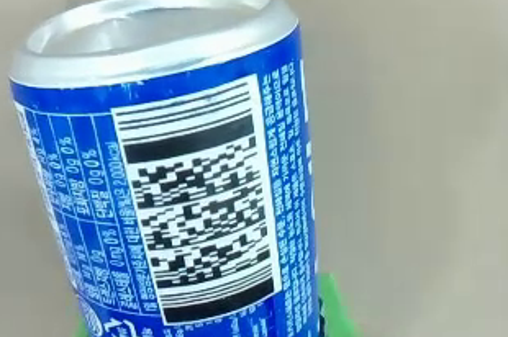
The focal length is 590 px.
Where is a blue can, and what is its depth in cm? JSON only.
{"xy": [176, 260], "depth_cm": 10.3}
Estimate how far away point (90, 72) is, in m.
0.092
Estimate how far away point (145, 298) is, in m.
0.107
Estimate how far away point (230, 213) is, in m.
0.100
